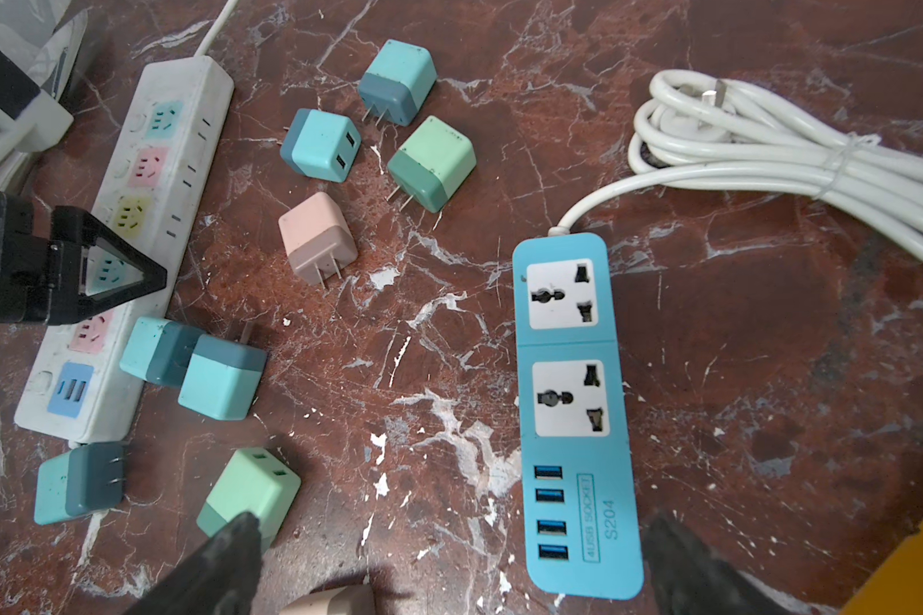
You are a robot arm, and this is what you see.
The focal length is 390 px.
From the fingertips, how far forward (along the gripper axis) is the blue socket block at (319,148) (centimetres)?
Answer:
23.4
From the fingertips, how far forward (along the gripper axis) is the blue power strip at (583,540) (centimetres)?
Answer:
5.0
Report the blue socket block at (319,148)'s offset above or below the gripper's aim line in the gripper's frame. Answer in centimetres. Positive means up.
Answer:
6.1
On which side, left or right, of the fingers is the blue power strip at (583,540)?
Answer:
right
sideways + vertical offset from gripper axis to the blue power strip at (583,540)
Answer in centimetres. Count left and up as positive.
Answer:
(-5.9, -7.5)
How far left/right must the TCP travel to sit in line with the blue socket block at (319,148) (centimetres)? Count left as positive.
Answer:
9.6
